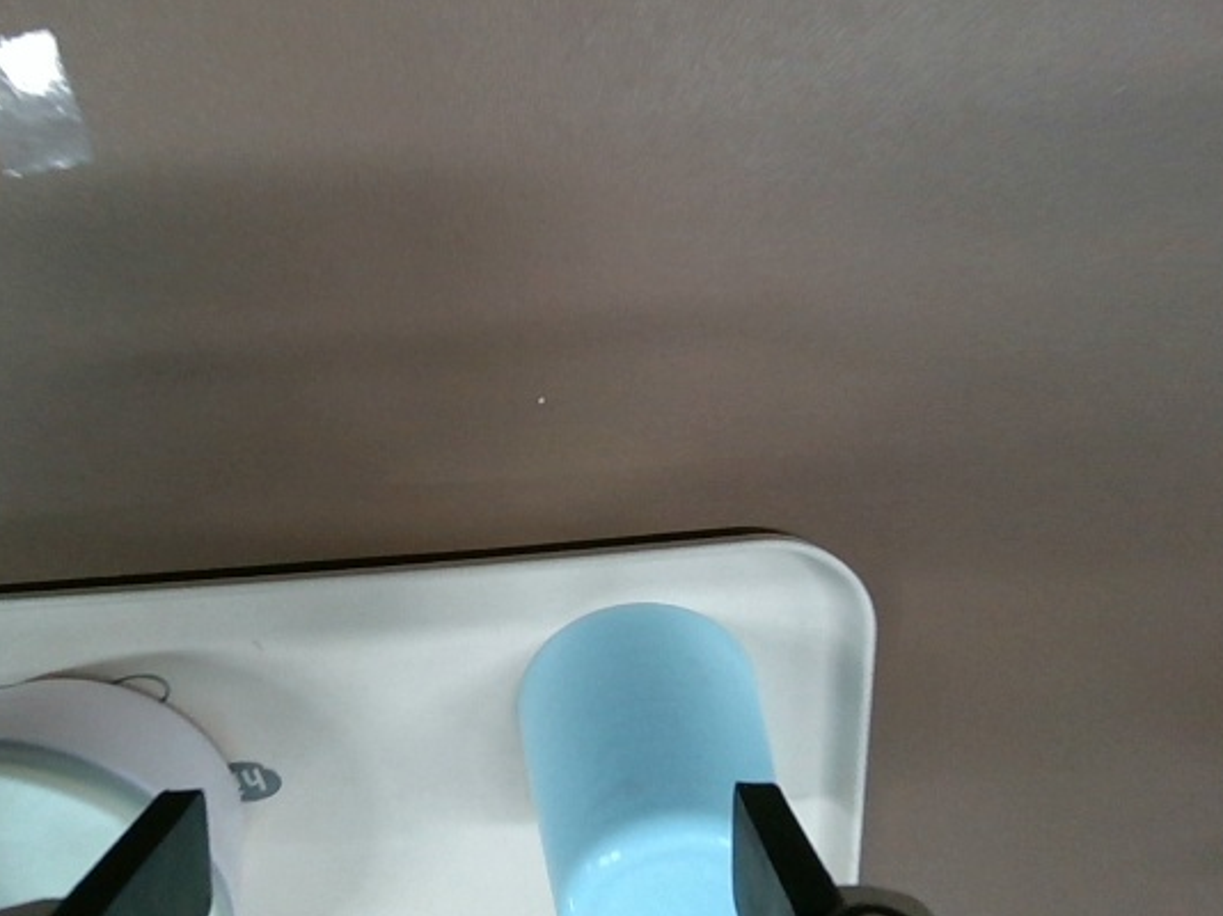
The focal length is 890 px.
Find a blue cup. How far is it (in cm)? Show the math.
Position in the image: (653, 791)
Opposite edges: (540, 825), (773, 778)
Size in pixels = √((773 − 540)² + (825 − 778)²) = 238 px
Real size ≈ 6.2 cm
Distance from the camera = focal length × real size ÷ size in pixels = 890 × 6.2 ÷ 238 = 23.2 cm
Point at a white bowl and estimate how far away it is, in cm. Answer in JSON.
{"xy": [21, 825], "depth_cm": 22.4}
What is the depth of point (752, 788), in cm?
14.3
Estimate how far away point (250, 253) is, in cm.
23.4
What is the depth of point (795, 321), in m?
0.244
